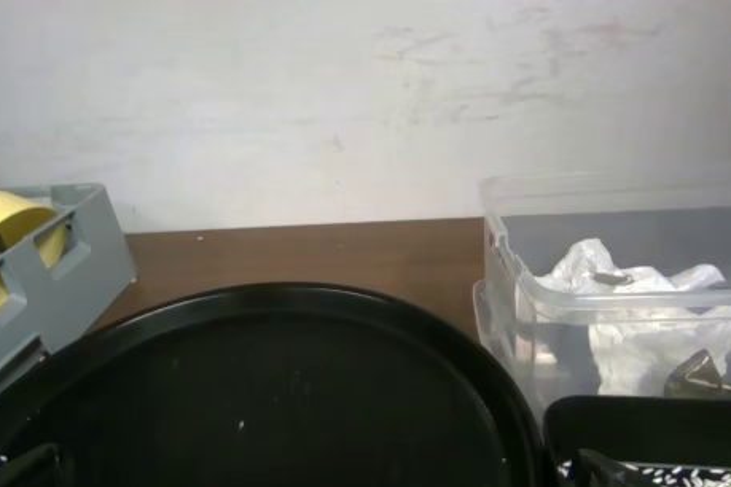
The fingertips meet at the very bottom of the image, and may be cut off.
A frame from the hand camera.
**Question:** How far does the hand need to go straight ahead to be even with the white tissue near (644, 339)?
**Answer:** Something like 0.178 meters.

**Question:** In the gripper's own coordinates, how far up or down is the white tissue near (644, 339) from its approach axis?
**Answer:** Move 0.076 meters down.

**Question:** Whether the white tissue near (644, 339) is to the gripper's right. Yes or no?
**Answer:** yes

